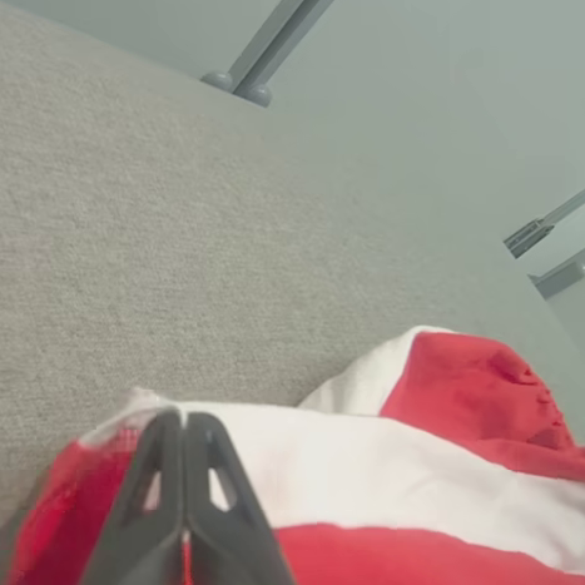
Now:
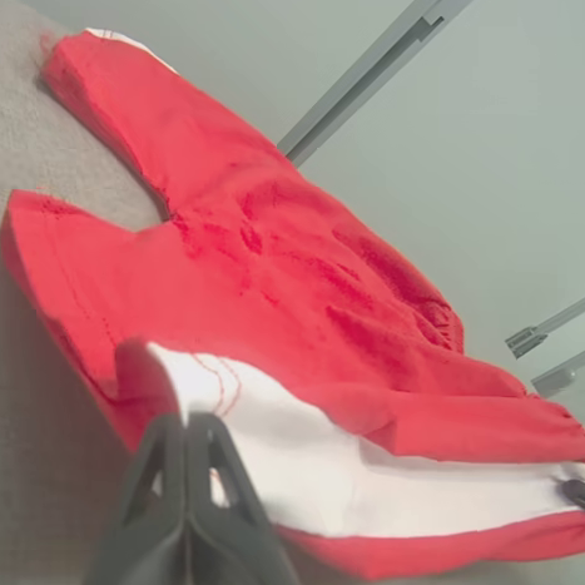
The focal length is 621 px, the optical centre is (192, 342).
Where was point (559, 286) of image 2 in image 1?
[567, 172]
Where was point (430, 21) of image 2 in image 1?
out of view
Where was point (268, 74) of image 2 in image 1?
out of view
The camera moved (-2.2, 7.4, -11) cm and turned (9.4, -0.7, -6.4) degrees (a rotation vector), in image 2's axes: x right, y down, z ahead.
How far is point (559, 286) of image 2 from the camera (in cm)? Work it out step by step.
In image 1: (567, 172)
Lens distortion: too large to triangulate
Depth by eye ≈ 135.4 cm
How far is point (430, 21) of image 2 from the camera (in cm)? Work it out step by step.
In image 1: out of view, so can't triangulate
Depth by eye ≈ 75.4 cm
